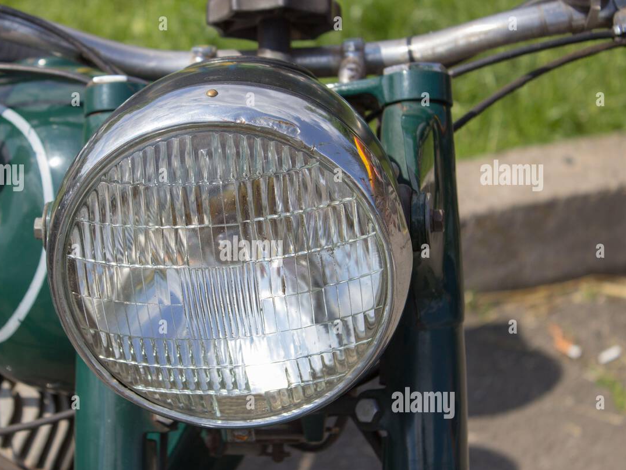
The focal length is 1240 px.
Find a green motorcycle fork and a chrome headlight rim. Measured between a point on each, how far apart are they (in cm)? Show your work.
Green motorcycle fork: at (429, 297), depth ~ 76.0 cm
Chrome headlight rim: at (253, 122), depth ~ 66.1 cm
Difference across the image ~ 14.4 cm
Depth difference = 76.0 - 66.1 = 9.9 cm
Straight-line distance = sqrt(difference across the image**2 + depth difference**2) = sqrt(14.4**2 + 9.9**2) = 17.5 cm
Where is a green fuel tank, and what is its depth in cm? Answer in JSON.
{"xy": [10, 216], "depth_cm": 86.5}
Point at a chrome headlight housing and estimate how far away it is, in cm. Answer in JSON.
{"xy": [231, 246], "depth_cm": 69.7}
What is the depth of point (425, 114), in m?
0.775
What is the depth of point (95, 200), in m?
0.702
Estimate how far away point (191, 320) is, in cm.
71.3
